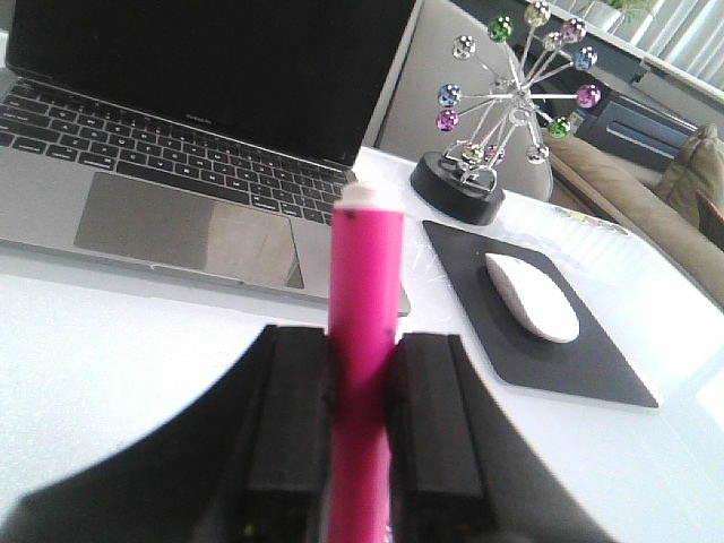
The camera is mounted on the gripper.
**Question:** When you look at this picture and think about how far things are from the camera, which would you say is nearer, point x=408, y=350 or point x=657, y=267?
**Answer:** Point x=408, y=350.

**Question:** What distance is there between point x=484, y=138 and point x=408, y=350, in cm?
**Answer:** 52.2 cm.

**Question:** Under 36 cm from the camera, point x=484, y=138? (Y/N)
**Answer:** N.

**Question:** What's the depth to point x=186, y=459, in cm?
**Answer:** 7.1 cm.

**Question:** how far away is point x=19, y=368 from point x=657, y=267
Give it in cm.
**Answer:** 75.1 cm.

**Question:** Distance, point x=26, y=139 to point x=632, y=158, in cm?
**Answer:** 186.8 cm.

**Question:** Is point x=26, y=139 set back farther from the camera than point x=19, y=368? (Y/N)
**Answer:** Y.

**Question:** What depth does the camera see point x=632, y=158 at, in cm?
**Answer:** 185.2 cm.

